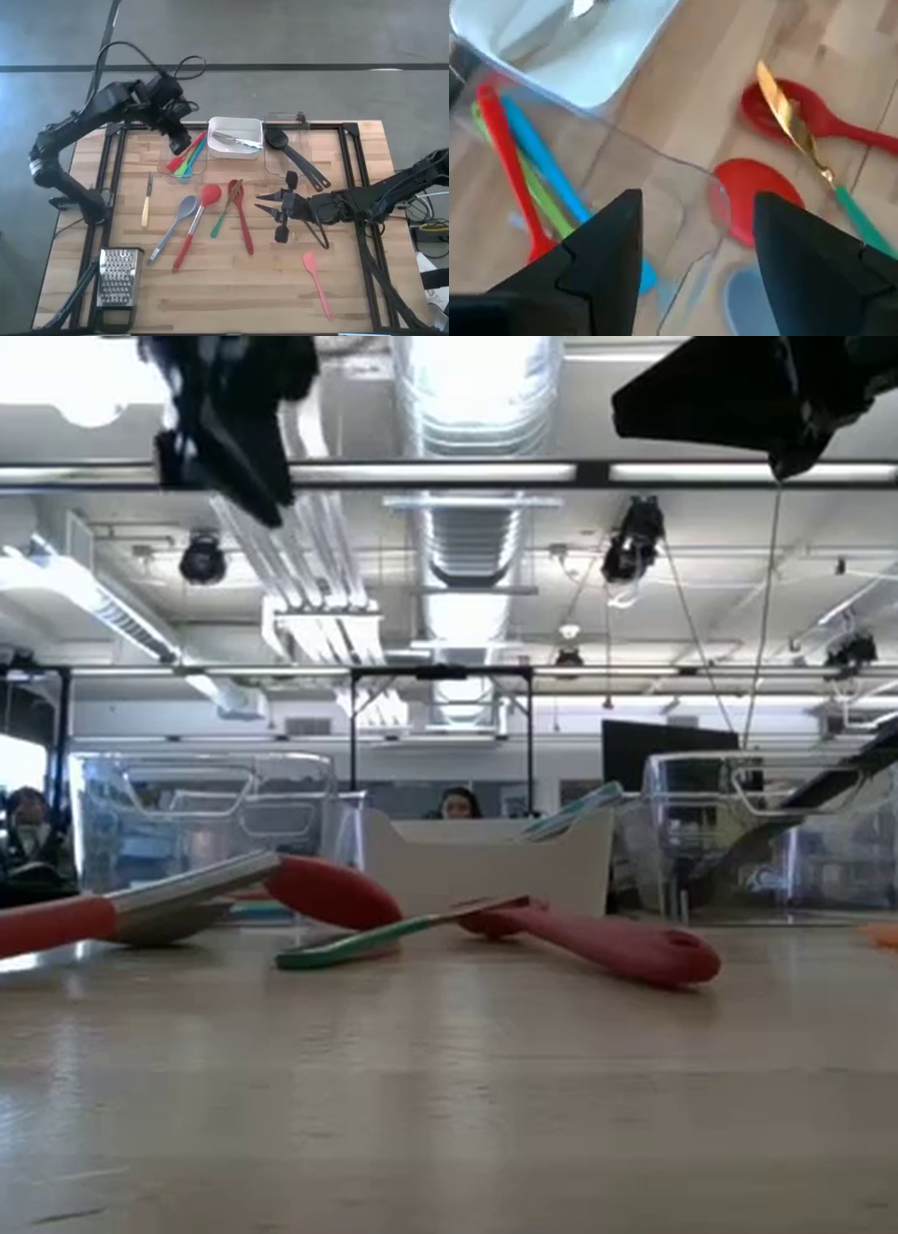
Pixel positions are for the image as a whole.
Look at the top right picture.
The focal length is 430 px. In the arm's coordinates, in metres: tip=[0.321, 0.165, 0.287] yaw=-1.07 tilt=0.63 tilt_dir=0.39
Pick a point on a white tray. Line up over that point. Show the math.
White tray: pixel (579, 16)
Going straight down, the gripper lands at: (648, 242)
Offset right in the image ≈ -0.064 m
Offset up in the image ≈ 0.193 m
Image right, in the arm's axes = (cos(yaw), sin(yaw)) = (cos(-1.07), sin(-1.07)) = (0.480, -0.877)
Image up, in the arm's axes = (-sin(yaw), cos(yaw)) = (0.877, 0.480)
Move = offset right × image right + offset up × image up = -0.064 × (0.480, -0.877) + 0.193 × (0.877, 0.480) = (0.139, 0.149) m
Goal = tip + move = (0.321, 0.165) + (0.139, 0.149) = (0.460, 0.314) m
Distance to move = √(0.139² + 0.149²) = 0.204 m
Already lined up (within 0.02 m)? 0.204 ≥ 0.02, so no
